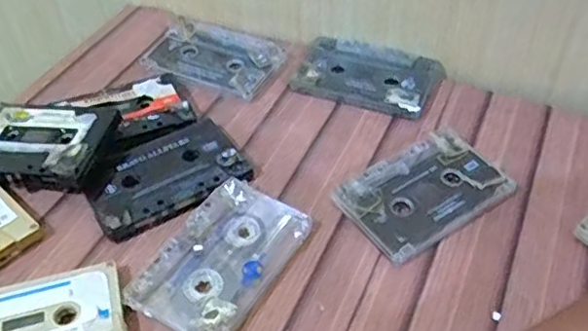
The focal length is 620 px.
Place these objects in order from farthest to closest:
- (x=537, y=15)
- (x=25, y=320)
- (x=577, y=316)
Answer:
(x=537, y=15)
(x=25, y=320)
(x=577, y=316)

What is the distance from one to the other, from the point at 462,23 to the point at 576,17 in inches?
2.96

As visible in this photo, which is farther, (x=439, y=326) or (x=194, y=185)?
(x=194, y=185)

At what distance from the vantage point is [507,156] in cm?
42.2

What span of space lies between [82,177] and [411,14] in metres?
0.260

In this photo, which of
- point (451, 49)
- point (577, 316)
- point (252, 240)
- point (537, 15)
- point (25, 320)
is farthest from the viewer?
point (451, 49)

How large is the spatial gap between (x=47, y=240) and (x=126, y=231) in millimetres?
50

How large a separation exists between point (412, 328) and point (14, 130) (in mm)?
291

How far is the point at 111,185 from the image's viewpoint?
0.395 meters

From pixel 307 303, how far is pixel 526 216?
14.8 centimetres

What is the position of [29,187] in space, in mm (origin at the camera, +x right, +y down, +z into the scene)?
(-171, 14, 403)

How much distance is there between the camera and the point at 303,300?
0.344 meters

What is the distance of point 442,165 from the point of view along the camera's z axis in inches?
15.82

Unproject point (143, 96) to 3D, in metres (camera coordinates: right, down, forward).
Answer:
(-0.111, -0.050, 0.459)

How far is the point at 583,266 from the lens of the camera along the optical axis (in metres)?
0.355

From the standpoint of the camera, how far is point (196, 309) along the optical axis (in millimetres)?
328

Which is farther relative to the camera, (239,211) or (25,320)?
(239,211)

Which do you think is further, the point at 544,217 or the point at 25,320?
the point at 544,217

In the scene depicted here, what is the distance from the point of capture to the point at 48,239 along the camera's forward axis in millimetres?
378

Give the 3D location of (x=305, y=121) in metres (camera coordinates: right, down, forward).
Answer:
(0.008, -0.032, 0.446)

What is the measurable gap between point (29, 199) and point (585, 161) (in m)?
0.362

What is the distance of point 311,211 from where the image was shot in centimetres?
38.9

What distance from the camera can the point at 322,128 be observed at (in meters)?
0.443
